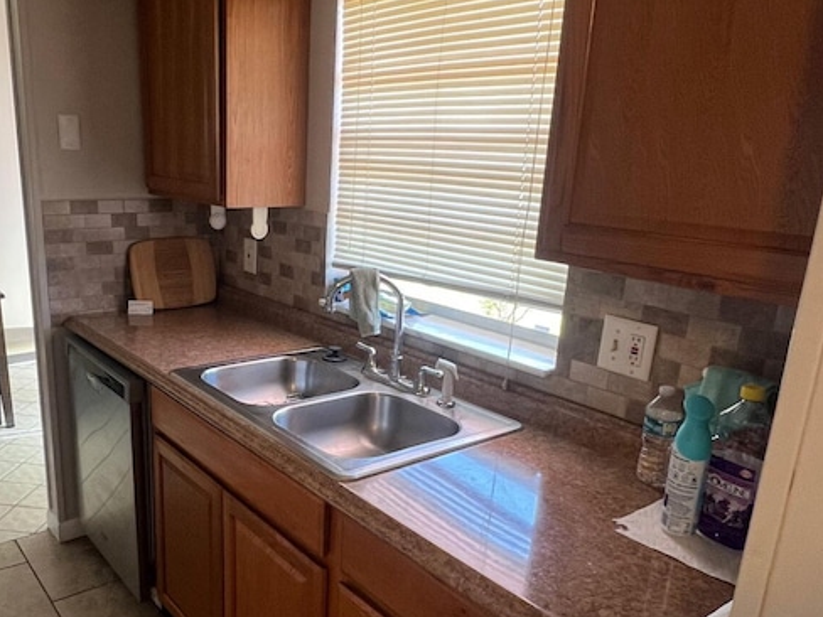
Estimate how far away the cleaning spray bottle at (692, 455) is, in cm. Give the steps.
Opposite edges: (702, 394), (673, 537)
True size ≈ 24.1 cm
Apparent size = √((702 − 673)² + (537 − 394)²) = 146 px
Focal length ≈ 710 px
Depth = focal length × true size / apparent size = 710 × 24.1 / 146 = 117.2 cm
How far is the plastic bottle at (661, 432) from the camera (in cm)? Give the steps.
Opposite edges: (671, 385), (644, 483)
True size ≈ 19.5 cm
Apparent size = √((671 − 644)² + (483 − 385)²) = 102 px
Depth = focal length × true size / apparent size = 710 × 19.5 / 102 = 135.7 cm
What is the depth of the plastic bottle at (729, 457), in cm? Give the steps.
Opposite edges: (751, 383), (717, 544)
True size ≈ 26.5 cm
Apparent size = √((751 − 717)² + (544 − 383)²) = 165 px
Depth = focal length × true size / apparent size = 710 × 26.5 / 165 = 114.0 cm
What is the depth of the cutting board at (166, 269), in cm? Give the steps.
Opposite edges: (128, 273), (216, 273)
True size ≈ 33.9 cm
Apparent size = 216 − 128 = 88 px
Depth = focal length × true size / apparent size = 710 × 33.9 / 88 = 273.5 cm
